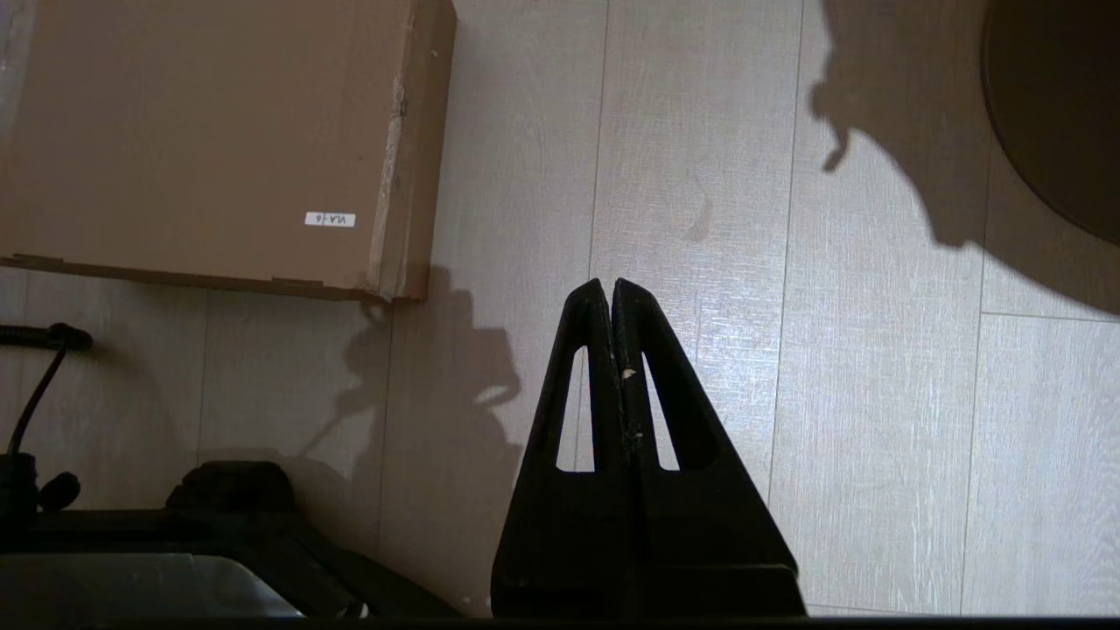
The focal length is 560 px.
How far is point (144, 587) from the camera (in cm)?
35.2
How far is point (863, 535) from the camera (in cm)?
53.7
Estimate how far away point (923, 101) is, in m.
0.532
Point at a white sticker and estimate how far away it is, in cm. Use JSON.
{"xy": [332, 220], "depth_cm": 44.6}
